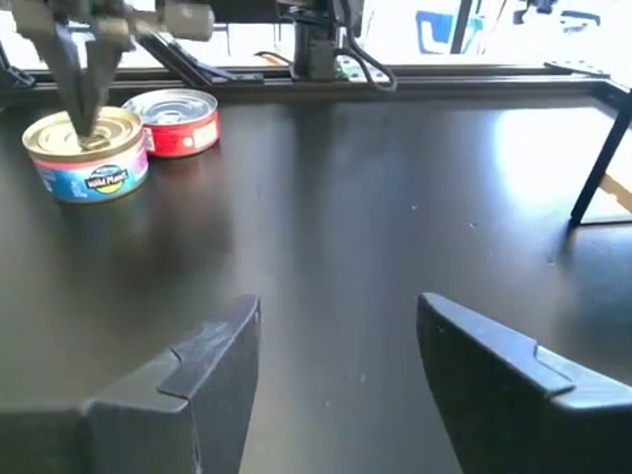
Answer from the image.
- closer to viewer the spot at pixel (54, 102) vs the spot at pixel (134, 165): The spot at pixel (134, 165)
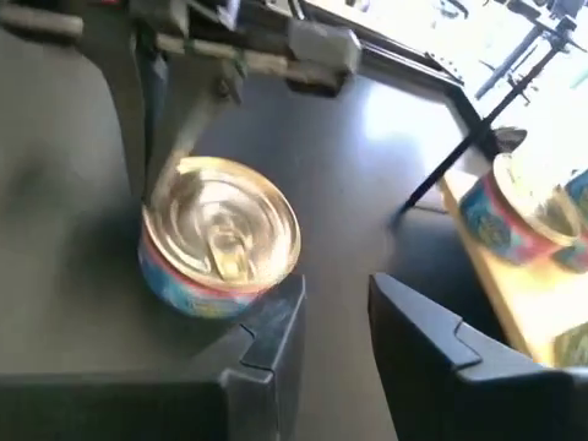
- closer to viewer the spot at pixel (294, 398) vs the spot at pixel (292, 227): The spot at pixel (294, 398)
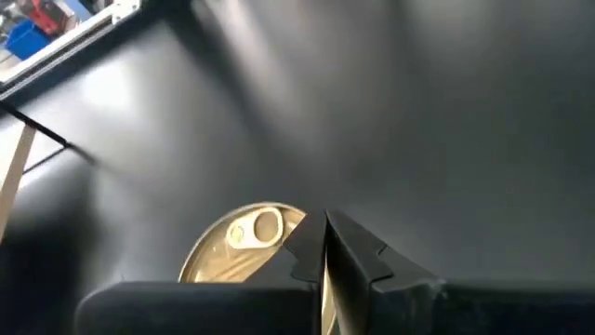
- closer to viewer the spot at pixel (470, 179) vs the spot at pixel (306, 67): The spot at pixel (470, 179)
